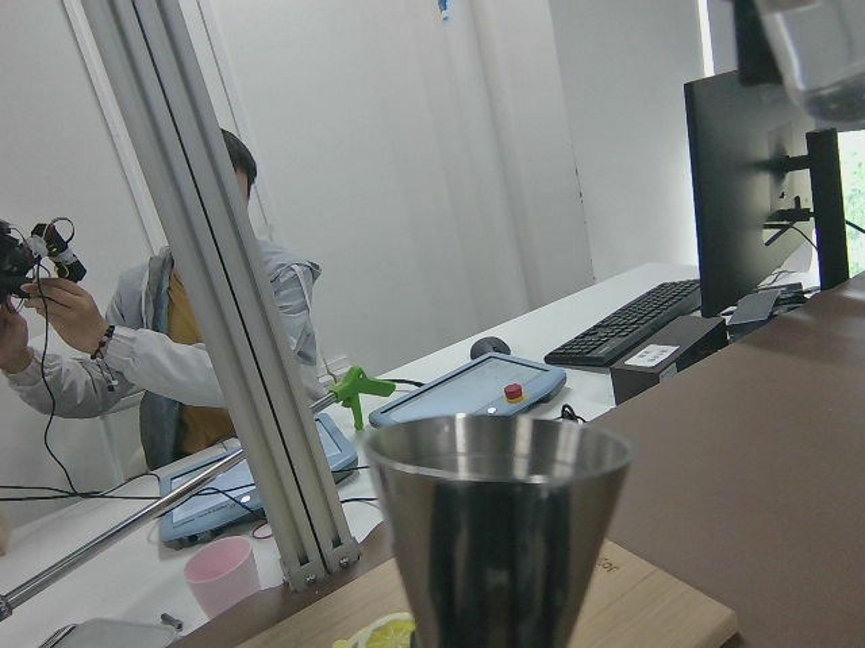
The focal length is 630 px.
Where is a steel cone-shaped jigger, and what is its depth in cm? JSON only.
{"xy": [500, 502], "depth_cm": 15.8}
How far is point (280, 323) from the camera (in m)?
0.520
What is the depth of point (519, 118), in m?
2.400
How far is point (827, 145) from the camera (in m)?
0.914
